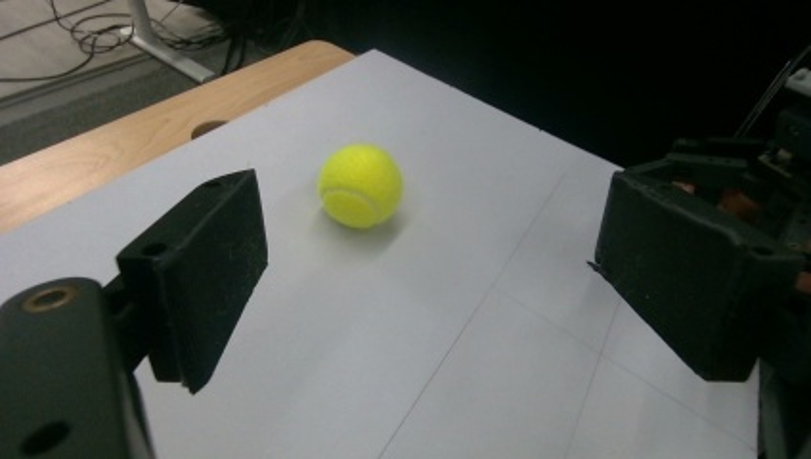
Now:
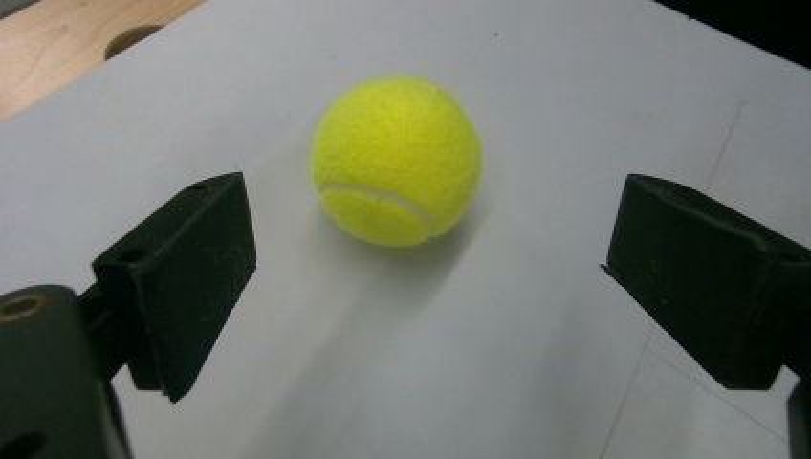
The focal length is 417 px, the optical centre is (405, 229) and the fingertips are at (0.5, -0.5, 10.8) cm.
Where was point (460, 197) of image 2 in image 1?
[391, 198]
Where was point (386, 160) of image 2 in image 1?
[356, 175]
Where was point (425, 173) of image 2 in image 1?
[374, 182]
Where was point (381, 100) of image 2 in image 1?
[354, 151]
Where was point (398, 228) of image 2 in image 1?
[360, 212]
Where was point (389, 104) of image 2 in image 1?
[357, 153]
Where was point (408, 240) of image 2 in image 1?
[365, 222]
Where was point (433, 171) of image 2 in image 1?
[377, 181]
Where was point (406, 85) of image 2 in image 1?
[366, 146]
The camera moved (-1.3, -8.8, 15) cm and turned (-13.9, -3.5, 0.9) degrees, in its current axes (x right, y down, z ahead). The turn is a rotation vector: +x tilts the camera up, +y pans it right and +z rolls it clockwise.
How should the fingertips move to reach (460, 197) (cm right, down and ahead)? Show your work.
In image 1: (391, 198)
Lens distortion: small
Without the rotation = (391, 198) rotated by (13.9, 3.5, -0.9) degrees = (415, 92)
Shift in y = 92 - 197 = -105 px
Pixels from centre = 92 - 229 = -137 px
Depth = (focal length × move down - pixels from centre × move ahead) / shift = (417 × (-8.8) - (-137) × 15) / (-105) = (-3669.6 - (-2055)) / (-105) = -1614.6 / (-105) = 15.4 cm
Right of the camera = (x - centre x) × depth / focal length = (460 - 405) × 15.4 / 417 = 2.0 cm
Down from the camera = (y - centre y) × depth / focal length = (197 - 229) × 15.4 / 417 = -1.2 cm
Offset = (right, down, depth) - fingertips = (2.0, -1.2, 15.4) - (0.5, -0.5, 10.8) = (1.5, -0.7, 4.6) cm
If I closed now, would that point be between the fingertips? no
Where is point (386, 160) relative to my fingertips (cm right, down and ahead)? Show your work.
In image 1: (356, 175)
Lens distortion: small
Without the rotation = (356, 175) rotated by (13.9, 3.5, -0.9) degrees = (378, 68)
Shift in y = 68 - 160 = -92 px
Pixels from centre = 68 - 229 = -161 px
Depth = (focal length × move down - pixels from centre × move ahead) / shift = (417 × (-8.8) - (-161) × 15) / (-92) = (-3669.6 - (-2415)) / (-92) = -1254.6 / (-92) = 13.6 cm
Right of the camera = (x - centre x) × depth / focal length = (386 - 405) × 13.6 / 417 = -0.6 cm
Down from the camera = (y - centre y) × depth / focal length = (160 - 229) × 13.6 / 417 = -2.3 cm
Offset = (right, down, depth) - fingertips = (-0.6, -2.3, 13.6) - (0.5, -0.5, 10.8) = (-1.1, -1.8, 2.8) cm
If I closed now, would that point be between the fingertips? no
